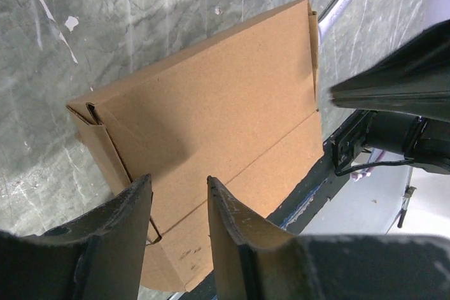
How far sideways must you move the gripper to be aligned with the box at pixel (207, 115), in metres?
Right: 0.016 metres
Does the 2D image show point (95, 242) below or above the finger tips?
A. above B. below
B.
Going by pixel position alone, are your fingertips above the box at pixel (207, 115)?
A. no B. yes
A.
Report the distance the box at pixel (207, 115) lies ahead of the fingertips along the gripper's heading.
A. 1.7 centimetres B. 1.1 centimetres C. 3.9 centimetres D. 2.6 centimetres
C.
